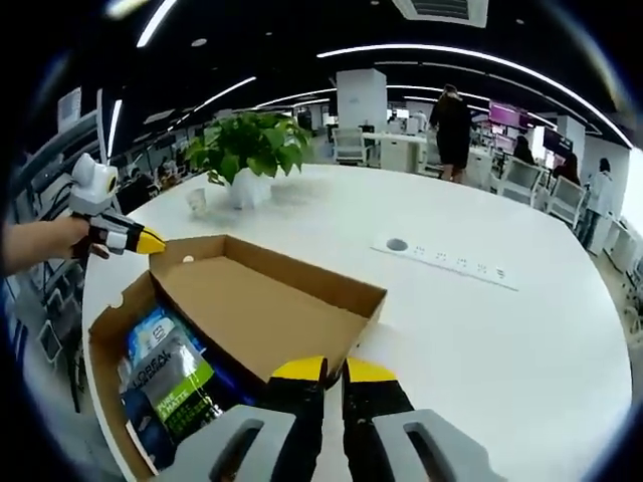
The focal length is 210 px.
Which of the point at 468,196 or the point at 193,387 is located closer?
the point at 193,387

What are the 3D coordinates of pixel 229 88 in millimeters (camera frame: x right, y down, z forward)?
(-2660, -4461, 3810)

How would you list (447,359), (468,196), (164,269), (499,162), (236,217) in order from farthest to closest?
1. (499,162)
2. (468,196)
3. (236,217)
4. (164,269)
5. (447,359)

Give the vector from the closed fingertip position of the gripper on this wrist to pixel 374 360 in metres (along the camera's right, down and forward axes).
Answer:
(0.038, 0.060, 0.085)

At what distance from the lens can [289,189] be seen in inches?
28.50

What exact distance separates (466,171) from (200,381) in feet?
10.02

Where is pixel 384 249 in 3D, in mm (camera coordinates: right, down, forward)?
(99, -14, 383)

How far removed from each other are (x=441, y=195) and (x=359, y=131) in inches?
104.19

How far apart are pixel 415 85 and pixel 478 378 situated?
703.4 centimetres

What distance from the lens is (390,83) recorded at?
4.56 m

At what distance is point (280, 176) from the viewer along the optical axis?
905 millimetres

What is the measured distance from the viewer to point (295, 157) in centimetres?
52.5

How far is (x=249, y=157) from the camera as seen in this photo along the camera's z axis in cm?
47.1

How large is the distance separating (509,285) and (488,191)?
7.971 feet

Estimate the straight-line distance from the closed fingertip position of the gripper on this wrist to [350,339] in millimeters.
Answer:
67

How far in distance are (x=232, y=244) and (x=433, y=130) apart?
2.83 metres

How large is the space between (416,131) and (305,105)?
325.1 cm

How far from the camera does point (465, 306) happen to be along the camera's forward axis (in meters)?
0.26

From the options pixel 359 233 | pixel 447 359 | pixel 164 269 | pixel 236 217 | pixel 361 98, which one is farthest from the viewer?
pixel 361 98

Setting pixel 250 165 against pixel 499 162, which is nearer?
pixel 250 165

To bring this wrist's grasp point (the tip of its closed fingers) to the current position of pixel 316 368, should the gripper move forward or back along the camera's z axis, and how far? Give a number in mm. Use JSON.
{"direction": "back", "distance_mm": 34}

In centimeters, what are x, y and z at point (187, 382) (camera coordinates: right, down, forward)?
(-12.3, 10.8, 12.9)

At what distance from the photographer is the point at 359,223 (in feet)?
1.54

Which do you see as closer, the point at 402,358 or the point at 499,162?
the point at 402,358

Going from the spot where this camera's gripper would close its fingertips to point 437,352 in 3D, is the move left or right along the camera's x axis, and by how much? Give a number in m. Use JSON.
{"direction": "right", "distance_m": 0.114}

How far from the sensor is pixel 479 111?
3906 millimetres

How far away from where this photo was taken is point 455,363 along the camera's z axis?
0.631 ft
